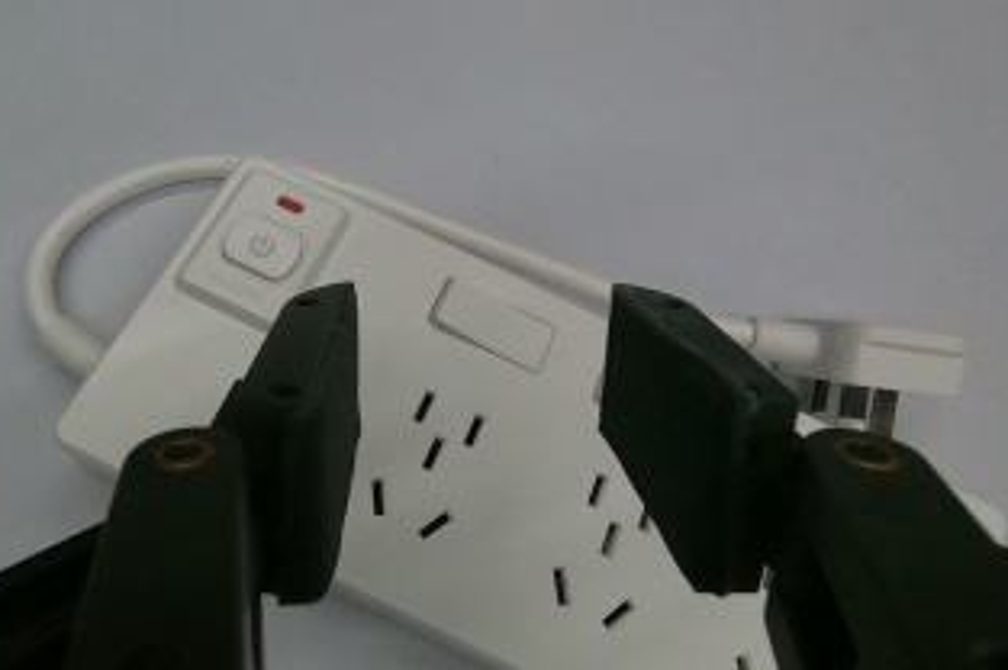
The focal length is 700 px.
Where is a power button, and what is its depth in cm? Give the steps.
Location: (262, 246)
Edges: (232, 232), (296, 264)
Size in pixels = √((296 − 232)² + (264 − 232)²) = 72 px
Actual size ≈ 1.7 cm
Distance from the camera = focal length × actual size / size in pixels = 700 × 1.7 / 72 = 16.5 cm
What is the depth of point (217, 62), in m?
0.220
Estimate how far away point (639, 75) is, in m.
0.244
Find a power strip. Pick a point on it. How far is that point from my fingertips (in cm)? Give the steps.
Where the fingertips would meet: pixel (494, 381), depth ≈ 11.4 cm
Power strip: pixel (504, 542), depth ≈ 15.4 cm
Forward = object depth − fingertip depth = 15.4 − 11.4 = 4.0 cm
Right of the fingertips ≈ 0.6 cm
Down from the fingertips ≈ 3.8 cm
Total distance = √(forward² + right² + down²) = √(4.0² + 0.6² + 3.8²) = 5.5 cm
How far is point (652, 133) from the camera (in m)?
0.235
